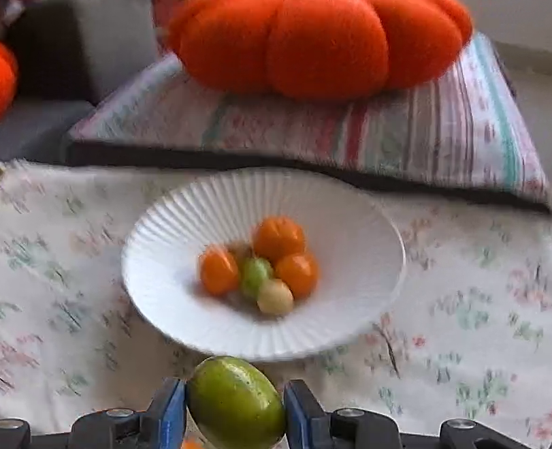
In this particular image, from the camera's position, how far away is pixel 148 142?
538 mm

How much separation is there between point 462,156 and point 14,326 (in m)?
0.441

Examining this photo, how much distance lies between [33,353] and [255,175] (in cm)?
24.8

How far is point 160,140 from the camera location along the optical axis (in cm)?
53.7

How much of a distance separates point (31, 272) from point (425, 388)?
13.77 inches

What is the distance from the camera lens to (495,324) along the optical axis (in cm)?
36.4

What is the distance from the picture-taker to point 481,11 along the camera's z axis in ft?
5.784

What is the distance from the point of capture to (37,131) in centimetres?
61.2

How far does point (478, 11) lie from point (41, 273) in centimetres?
190.9

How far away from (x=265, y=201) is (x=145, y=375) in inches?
7.47

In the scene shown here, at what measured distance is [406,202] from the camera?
0.483 meters

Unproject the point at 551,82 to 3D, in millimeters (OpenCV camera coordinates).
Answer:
(1080, -571, 1718)

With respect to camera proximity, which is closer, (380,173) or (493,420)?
(493,420)

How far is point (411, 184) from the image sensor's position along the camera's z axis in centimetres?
48.3

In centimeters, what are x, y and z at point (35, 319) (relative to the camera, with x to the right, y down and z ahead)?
(-19.9, 7.6, 38.0)

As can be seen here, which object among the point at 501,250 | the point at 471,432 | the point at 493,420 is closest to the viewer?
the point at 471,432

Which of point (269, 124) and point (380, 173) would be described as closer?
point (380, 173)

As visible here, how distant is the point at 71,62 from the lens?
2.188 feet

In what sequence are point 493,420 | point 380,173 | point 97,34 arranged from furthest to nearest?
point 97,34
point 380,173
point 493,420

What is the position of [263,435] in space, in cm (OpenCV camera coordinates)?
(-0.3, 5.5, 12.5)

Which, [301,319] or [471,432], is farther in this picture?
[301,319]

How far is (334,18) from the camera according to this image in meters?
0.466

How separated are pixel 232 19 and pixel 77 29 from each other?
0.899ft
